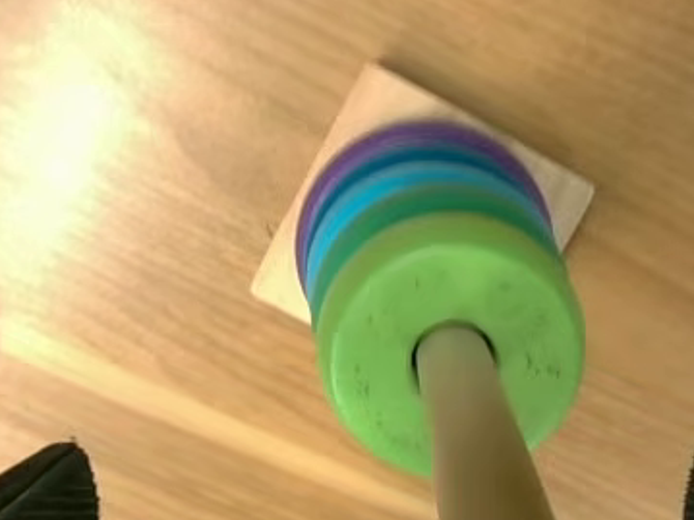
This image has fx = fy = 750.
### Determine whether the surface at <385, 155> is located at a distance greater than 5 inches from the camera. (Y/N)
Y

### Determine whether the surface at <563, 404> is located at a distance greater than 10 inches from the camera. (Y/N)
N

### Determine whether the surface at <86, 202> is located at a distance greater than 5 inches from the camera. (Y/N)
Y

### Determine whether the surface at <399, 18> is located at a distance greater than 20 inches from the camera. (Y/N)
N

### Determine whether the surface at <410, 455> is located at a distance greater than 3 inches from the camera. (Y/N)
Y

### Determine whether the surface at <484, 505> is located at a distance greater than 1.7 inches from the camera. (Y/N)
Y

